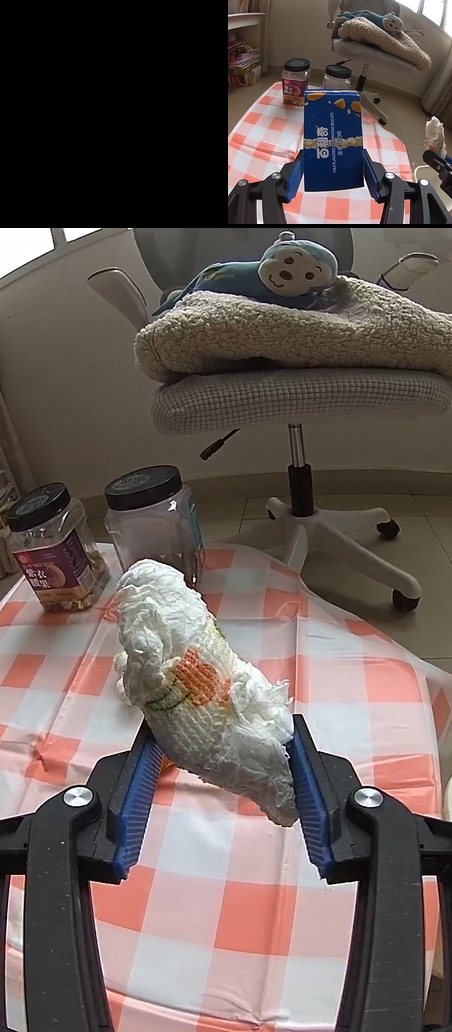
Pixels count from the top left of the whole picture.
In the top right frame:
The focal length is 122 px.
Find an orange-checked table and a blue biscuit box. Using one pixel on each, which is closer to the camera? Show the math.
Orange-checked table: pixel (260, 142), depth ≈ 32.1 cm
Blue biscuit box: pixel (332, 138), depth ≈ 10.6 cm
Depths: 10.6 < 32.1
Closer to the camera: blue biscuit box
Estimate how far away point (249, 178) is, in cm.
23.4
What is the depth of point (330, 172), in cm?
10.0
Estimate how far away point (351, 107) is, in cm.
11.3
